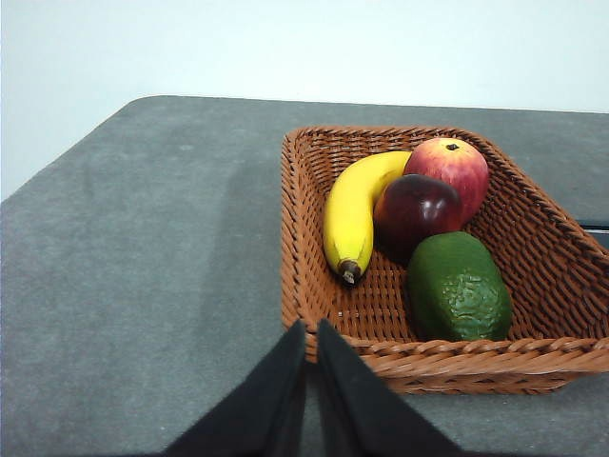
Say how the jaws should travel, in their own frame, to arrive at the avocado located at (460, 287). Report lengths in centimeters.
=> The TCP reaches the avocado located at (460, 287) after a tool-frame translation of 8 cm to the right, 4 cm down and 10 cm forward.
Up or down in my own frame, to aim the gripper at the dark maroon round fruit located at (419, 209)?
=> In the gripper's own frame, pointing straight at the dark maroon round fruit located at (419, 209) requires the gripper to move down.
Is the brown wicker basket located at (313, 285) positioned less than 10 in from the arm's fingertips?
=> yes
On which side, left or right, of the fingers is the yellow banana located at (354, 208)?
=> Right, that's it.
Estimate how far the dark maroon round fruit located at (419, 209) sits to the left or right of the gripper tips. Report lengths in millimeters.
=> About 73 mm to the right, I think.
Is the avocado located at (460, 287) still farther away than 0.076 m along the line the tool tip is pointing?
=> yes
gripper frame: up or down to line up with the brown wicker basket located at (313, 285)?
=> For pointing at the brown wicker basket located at (313, 285), the required vertical shift in the gripper's own frame is down.
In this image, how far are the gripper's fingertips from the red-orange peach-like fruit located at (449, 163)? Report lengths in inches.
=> Looks like 10 in.
